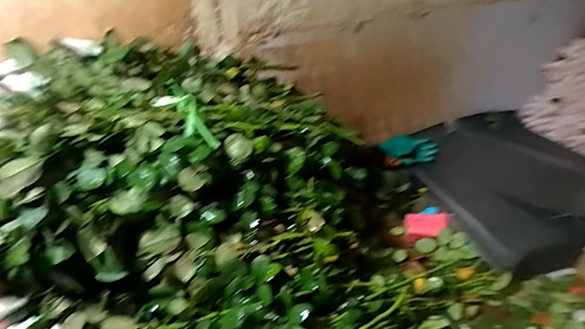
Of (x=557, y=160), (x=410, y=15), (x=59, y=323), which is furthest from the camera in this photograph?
(x=557, y=160)

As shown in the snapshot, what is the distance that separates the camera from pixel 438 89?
4.051 feet

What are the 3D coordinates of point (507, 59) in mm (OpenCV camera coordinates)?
(789, -386, 1278)

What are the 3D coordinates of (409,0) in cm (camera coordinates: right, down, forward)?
(34.6, -48.5, 102.8)

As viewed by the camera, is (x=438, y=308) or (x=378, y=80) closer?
(x=438, y=308)

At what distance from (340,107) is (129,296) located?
0.798 meters

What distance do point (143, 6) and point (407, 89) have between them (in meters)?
0.837

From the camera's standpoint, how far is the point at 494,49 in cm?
124.3

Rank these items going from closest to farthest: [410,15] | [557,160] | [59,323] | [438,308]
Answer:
1. [59,323]
2. [438,308]
3. [410,15]
4. [557,160]

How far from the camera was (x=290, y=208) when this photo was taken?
0.785 meters

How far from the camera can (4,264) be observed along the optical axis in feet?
1.753

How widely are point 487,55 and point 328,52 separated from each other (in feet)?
2.092

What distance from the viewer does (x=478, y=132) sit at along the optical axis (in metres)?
1.244

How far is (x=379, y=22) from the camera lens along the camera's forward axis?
1.031m

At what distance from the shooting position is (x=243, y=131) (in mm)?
705

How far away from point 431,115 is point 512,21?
1.358ft

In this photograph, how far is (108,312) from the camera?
23.62 inches

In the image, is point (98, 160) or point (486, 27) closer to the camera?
point (98, 160)

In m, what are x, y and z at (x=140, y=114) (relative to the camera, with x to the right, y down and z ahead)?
(-0.305, -0.101, 0.701)

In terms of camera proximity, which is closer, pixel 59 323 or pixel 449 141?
pixel 59 323

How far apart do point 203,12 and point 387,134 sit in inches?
28.53

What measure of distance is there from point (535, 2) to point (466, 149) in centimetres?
55.1

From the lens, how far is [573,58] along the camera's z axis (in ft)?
4.134
